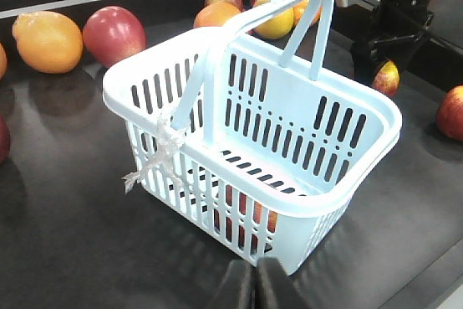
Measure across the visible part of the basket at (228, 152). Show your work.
Physical size ≈ 25.1 cm
Edge pixels: (156, 197), (350, 79)
Apparent size = sqrt((350 - 156)^2 + (197 - 79)^2) = 227 px
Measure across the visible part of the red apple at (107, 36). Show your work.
Physical size ≈ 9.3 cm
Edge pixels: (86, 47), (139, 20)
Apparent size = sqrt((139 - 86)^2 + (47 - 20)^2) = 59 px
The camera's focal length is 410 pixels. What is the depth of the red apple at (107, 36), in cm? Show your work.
Distance = focal length * physical size / apparent size = 410 * 9.3 / 59 = 64.6 cm
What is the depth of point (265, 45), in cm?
48.0
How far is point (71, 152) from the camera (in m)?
0.55
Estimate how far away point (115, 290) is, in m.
0.42
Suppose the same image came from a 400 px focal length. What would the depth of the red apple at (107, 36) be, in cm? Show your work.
Distance = focal length * physical size / apparent size = 400 * 9.3 / 59 = 63.1 cm
